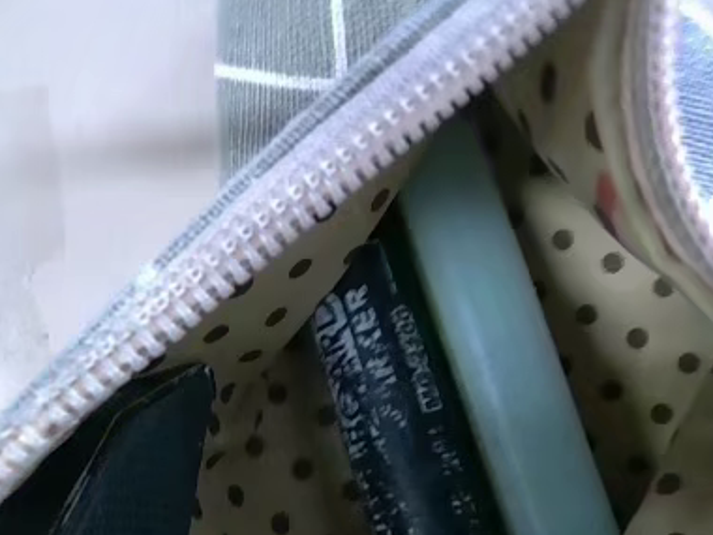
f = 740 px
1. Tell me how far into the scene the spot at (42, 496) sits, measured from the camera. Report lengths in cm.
The spot at (42, 496) sits about 6.5 cm away.
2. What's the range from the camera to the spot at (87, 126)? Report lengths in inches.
I'd say 5.6 in.
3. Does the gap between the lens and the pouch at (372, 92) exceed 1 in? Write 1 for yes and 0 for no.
1
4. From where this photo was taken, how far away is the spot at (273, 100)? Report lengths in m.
Close to 0.126 m.
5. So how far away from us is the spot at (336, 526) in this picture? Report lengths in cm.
I'd estimate 11.6 cm.
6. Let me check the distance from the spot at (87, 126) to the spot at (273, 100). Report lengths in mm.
About 40 mm apart.
